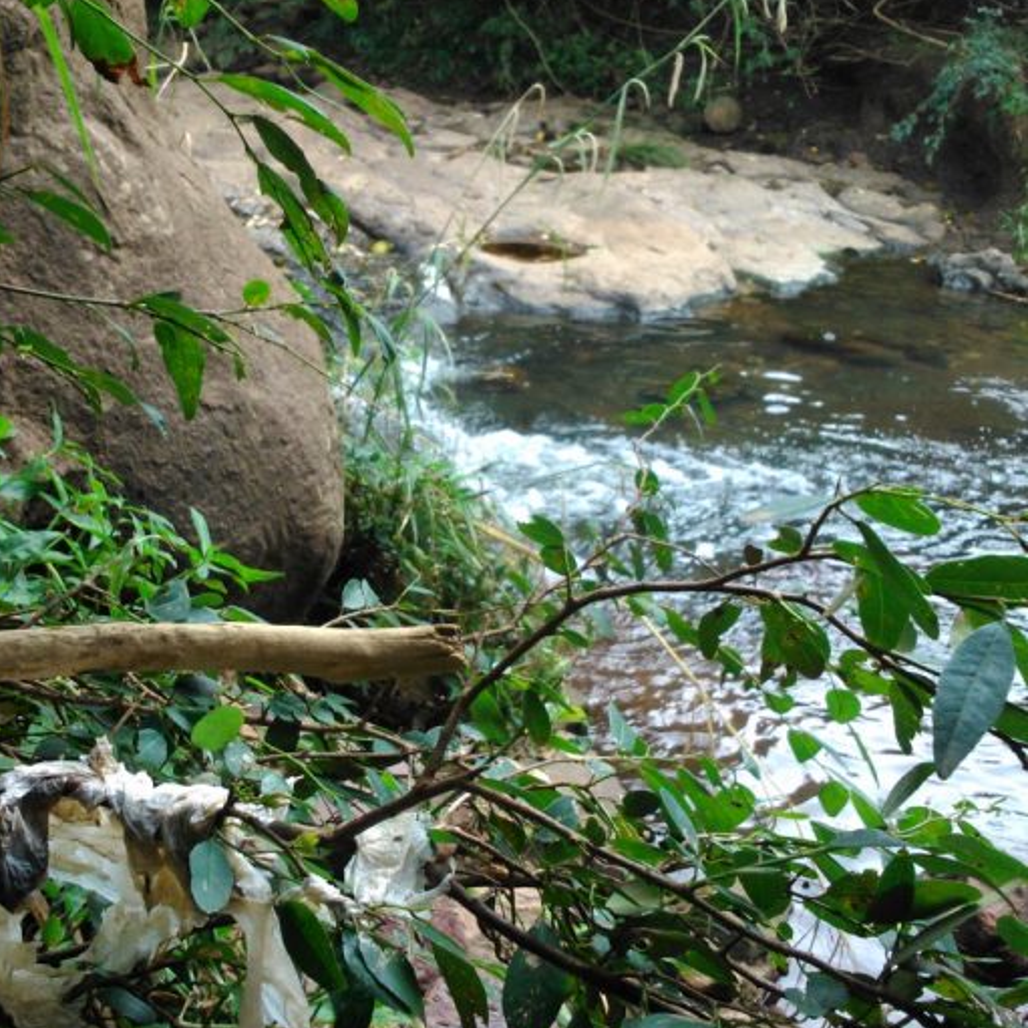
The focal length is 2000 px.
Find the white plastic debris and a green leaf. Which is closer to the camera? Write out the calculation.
White plastic debris: pixel (258, 988), depth ≈ 180.0 cm
Green leaf: pixel (67, 87), depth ≈ 204.5 cm
Compare the depths: 180.0 < 204.5
Closer to the camera: white plastic debris
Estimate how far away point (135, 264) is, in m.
2.849
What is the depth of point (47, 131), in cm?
279.0
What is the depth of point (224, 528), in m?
2.873
